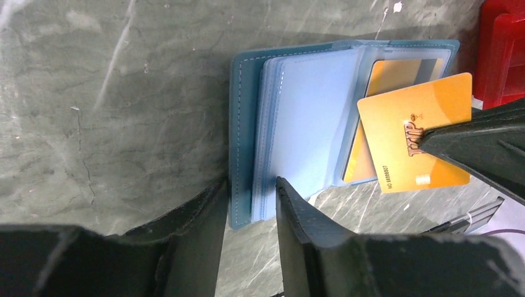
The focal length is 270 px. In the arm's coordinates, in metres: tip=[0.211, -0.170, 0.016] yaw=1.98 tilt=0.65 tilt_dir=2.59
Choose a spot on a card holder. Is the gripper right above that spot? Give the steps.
Card holder: at (252, 204)
Going straight down, the gripper lands at: (250, 181)
Error right in the image ≈ -0.002 m
Error up in the image ≈ -0.014 m
Image right, in the arm's axes = (cos(yaw), sin(yaw)) = (cos(1.98), sin(1.98)) = (-0.398, 0.917)
Image up, in the arm's axes = (-sin(yaw), cos(yaw)) = (-0.917, -0.398)
Move = error right × image right + error up × image up = -0.002 × (-0.398, 0.917) + (-0.014) × (-0.917, -0.398) = (0.014, 0.004) m
New position = tip + move = (0.211, -0.170) + (0.014, 0.004) = (0.225, -0.166) m
Length of the move = √(0.014² + 0.004²) = 0.015 m
Lined up (within 0.02 m)? 0.015 < 0.02, so yes
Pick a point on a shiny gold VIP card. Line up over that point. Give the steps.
Shiny gold VIP card: at (400, 112)
Going straight down, the gripper lands at: (250, 181)
Error right in the image ≈ 0.086 m
Error up in the image ≈ 0.032 m
Image right, in the arm's axes = (cos(yaw), sin(yaw)) = (cos(1.98), sin(1.98)) = (-0.398, 0.917)
Image up, in the arm's axes = (-sin(yaw), cos(yaw)) = (-0.917, -0.398)
Move = error right × image right + error up × image up = 0.086 × (-0.398, 0.917) + 0.032 × (-0.917, -0.398) = (-0.064, 0.066) m
New position = tip + move = (0.211, -0.170) + (-0.064, 0.066) = (0.147, -0.104) m
Length of the move = √((-0.064)² + 0.066²) = 0.092 m
Lined up before the move (within 0.02 m)? 0.092 ≥ 0.02, so no
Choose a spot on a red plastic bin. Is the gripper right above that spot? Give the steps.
Red plastic bin: at (500, 69)
Going straight down, the gripper lands at: (250, 181)
Error right in the image ≈ 0.192 m
Error up in the image ≈ 0.045 m
Image right, in the arm's axes = (cos(yaw), sin(yaw)) = (cos(1.98), sin(1.98)) = (-0.398, 0.917)
Image up, in the arm's axes = (-sin(yaw), cos(yaw)) = (-0.917, -0.398)
Move = error right × image right + error up × image up = 0.192 × (-0.398, 0.917) + 0.045 × (-0.917, -0.398) = (-0.118, 0.158) m
New position = tip + move = (0.211, -0.170) + (-0.118, 0.158) = (0.093, -0.012) m
Length of the move = √((-0.118)² + 0.158²) = 0.197 m
Lined up (within 0.02 m)? 0.197 ≥ 0.02, so no
